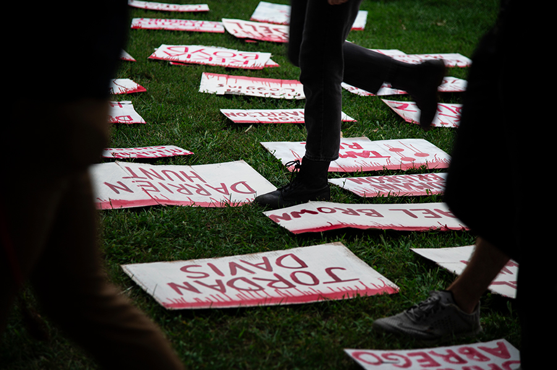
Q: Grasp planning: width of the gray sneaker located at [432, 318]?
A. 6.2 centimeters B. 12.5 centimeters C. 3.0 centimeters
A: B
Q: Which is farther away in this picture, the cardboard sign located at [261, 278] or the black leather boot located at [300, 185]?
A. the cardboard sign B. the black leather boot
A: B
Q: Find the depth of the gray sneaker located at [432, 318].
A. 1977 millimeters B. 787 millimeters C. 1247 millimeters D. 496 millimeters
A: A
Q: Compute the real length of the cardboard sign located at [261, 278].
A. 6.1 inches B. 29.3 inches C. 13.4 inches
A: B
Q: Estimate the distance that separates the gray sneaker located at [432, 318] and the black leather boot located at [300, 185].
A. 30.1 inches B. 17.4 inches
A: A
